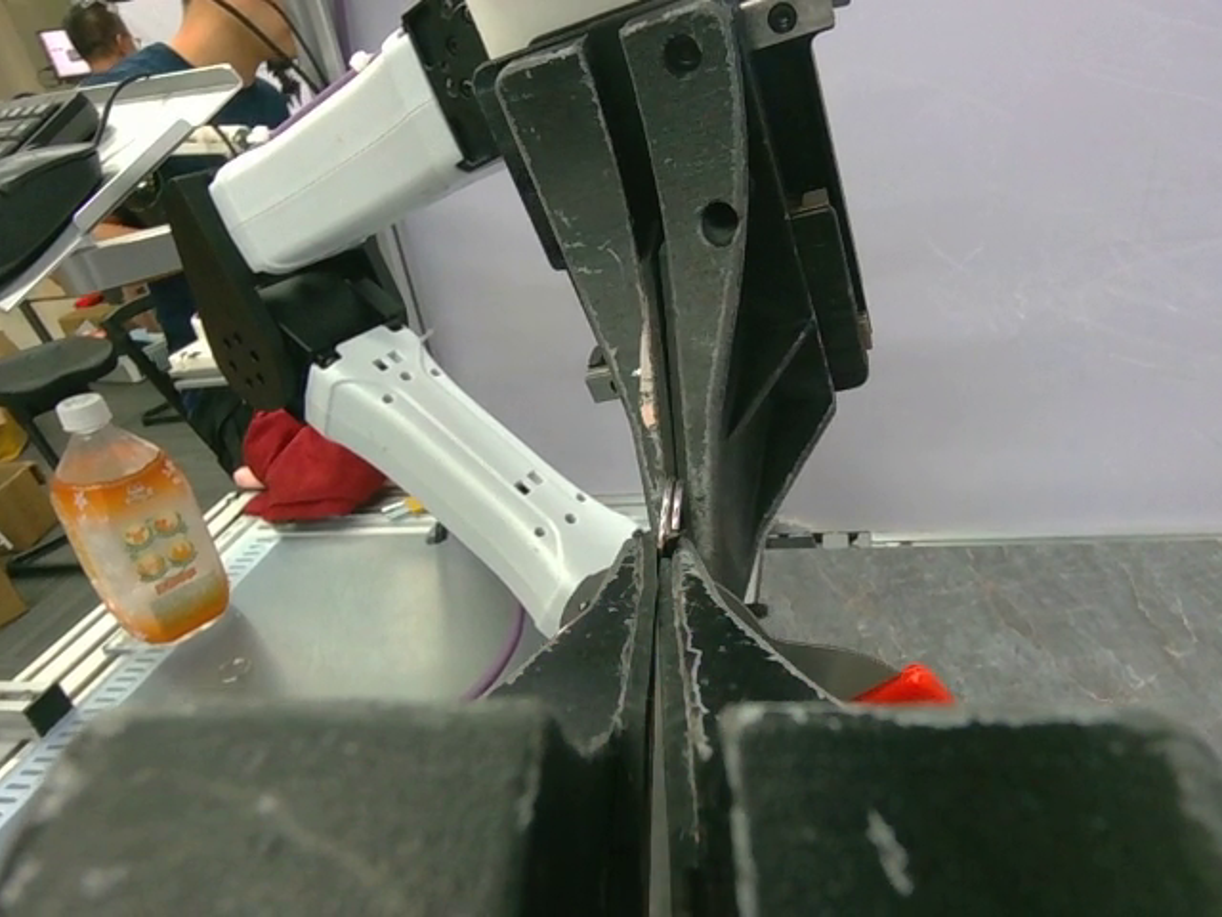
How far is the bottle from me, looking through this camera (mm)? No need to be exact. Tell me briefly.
Around 596 millimeters.
